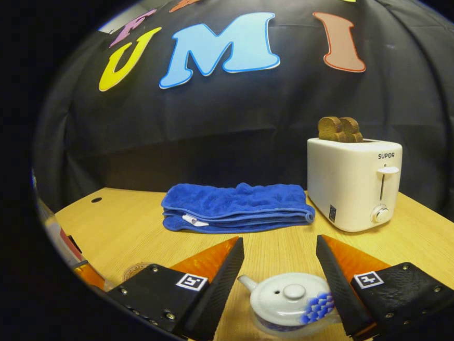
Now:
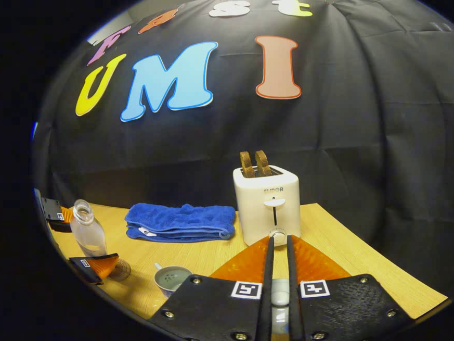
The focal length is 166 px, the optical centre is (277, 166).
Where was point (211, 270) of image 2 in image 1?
[304, 266]
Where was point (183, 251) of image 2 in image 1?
[254, 244]
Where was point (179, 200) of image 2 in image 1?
[232, 178]
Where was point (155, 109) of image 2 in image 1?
[206, 72]
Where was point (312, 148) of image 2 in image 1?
[381, 124]
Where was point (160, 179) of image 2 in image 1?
[209, 153]
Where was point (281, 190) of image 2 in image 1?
[392, 157]
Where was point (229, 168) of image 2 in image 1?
[298, 139]
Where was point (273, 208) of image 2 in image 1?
[383, 178]
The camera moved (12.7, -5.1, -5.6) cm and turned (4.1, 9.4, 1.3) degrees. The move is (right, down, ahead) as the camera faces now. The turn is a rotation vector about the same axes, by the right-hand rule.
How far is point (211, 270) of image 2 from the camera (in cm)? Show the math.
Match in image 1: (304, 266)
Lens distortion: too large to triangulate
Depth by eye: about 22.4 cm
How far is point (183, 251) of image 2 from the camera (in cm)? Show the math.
Match in image 1: (254, 244)
Lens distortion: too large to triangulate
Depth by eye: about 26.6 cm
